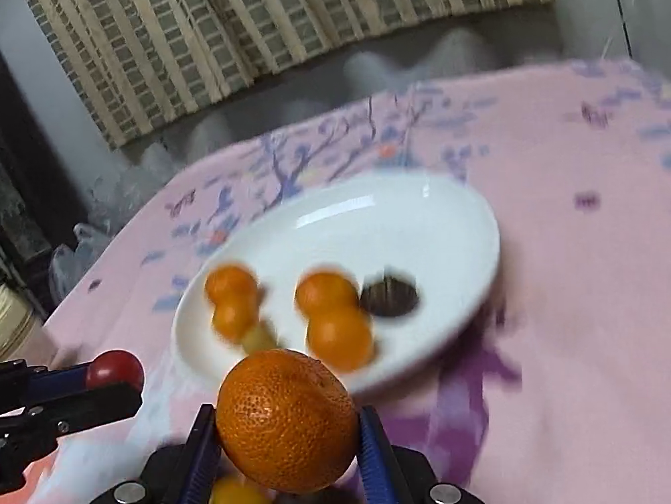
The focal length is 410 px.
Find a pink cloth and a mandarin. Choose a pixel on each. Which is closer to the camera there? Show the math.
Pink cloth: pixel (621, 325), depth ~ 17.7 cm
Mandarin: pixel (287, 432), depth ~ 10.1 cm
Compare the depths: 10.1 < 17.7
Answer: mandarin
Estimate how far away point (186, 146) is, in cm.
129.5
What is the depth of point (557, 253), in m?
0.24
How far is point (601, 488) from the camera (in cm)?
13.0
